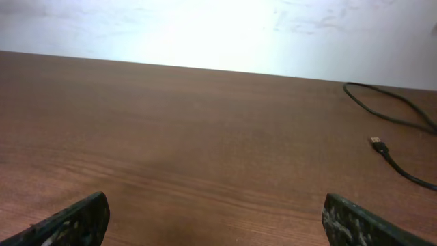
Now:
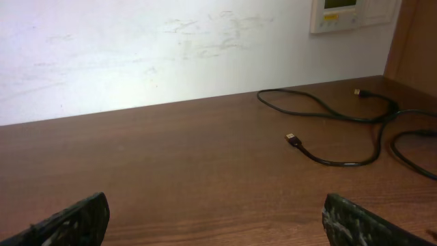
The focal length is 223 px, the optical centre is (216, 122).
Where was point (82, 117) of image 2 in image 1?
[163, 67]
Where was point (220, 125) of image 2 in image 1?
[297, 108]
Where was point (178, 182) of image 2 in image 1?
[249, 152]
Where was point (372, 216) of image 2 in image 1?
on the gripper
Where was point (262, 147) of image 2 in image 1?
[340, 143]
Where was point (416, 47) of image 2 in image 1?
out of view
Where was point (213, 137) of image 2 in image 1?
[288, 118]
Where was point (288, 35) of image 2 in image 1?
[406, 25]
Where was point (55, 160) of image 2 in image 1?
[139, 100]
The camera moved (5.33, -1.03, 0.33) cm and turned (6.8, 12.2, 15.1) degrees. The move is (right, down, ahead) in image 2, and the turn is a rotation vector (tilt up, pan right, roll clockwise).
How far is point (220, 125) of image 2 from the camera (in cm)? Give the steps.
Match in image 1: (297, 108)
Lens distortion: small
Without the rotation = (297, 108) rotated by (-6.8, -12.2, -15.1) degrees = (244, 121)
Parallax in x = 244 - 220 = 24 px
Pixels from centre = 244 - 216 = 28 px
Depth = (focal length · move right - pixels from centre · move ahead) / parallax = (223 · 5.33 - 28 · 0.33) / 24 = (1188.59 - 9.24) / 24 = 1179.35 / 24 = 49.1 cm
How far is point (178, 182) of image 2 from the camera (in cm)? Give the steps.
Match in image 1: (249, 152)
Lens distortion: small
Without the rotation = (249, 152) rotated by (-6.8, -12.2, -15.1) degrees = (212, 175)
Parallax in x = 212 - 178 = 34 px
Pixels from centre = 212 - 216 = -4 px
Depth = (focal length · move right - pixels from centre · move ahead) / parallax = (223 · 5.33 - (-4) · 0.33) / 34 = (1188.59 - (-1.32)) / 34 = 1189.91 / 34 = 35.0 cm
